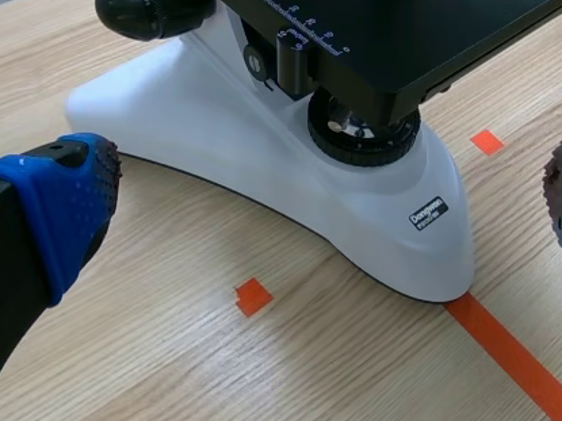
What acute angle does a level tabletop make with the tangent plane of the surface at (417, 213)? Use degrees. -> 18 deg.
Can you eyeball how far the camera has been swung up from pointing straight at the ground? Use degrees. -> 33 deg.
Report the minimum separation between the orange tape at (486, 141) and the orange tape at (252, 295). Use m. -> 0.195 metres.
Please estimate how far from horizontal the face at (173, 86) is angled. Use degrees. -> 17 deg.
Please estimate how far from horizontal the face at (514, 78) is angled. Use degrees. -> 0 deg.
